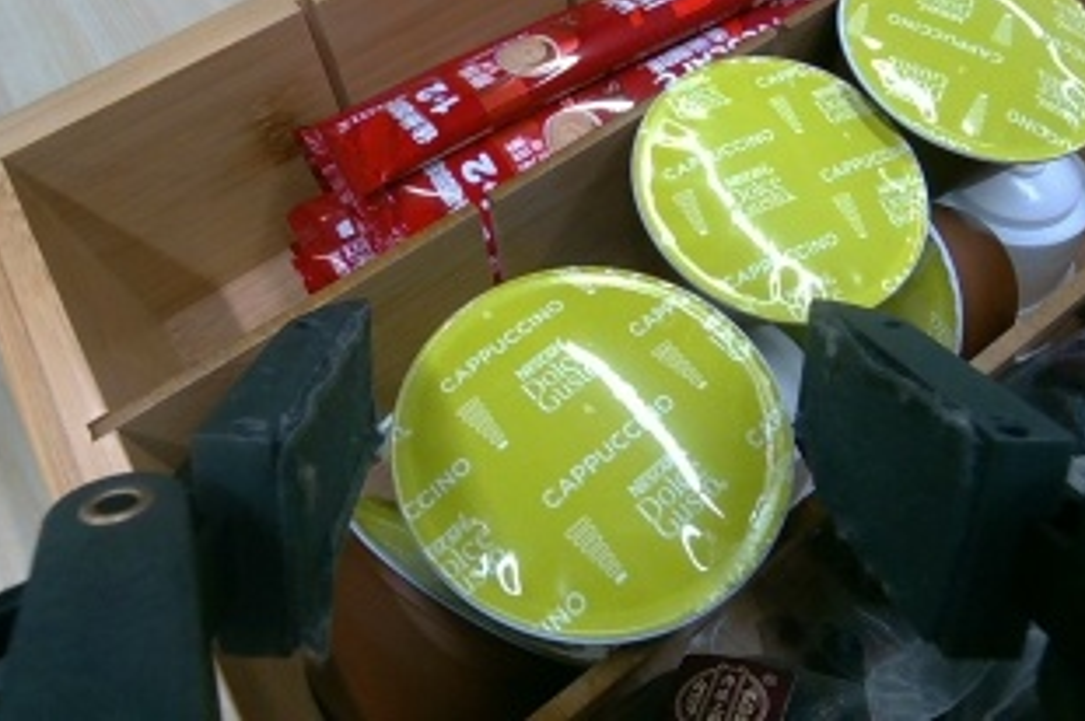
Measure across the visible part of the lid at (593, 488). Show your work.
True size ≈ 5.2 cm
Endpoints: (593, 267), (593, 642)
Size in the image = 642 - 267 = 375 px
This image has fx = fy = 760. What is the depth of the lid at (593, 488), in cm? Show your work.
Depth = focal length · true size / size in the image = 760 · 5.2 / 375 = 10.5 cm
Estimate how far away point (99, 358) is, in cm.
12.8
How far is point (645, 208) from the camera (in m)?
0.129
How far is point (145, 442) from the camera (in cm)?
12.0
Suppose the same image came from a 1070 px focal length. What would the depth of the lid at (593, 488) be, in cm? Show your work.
Depth = focal length · true size / size in the image = 1070 · 5.2 / 375 = 14.8 cm
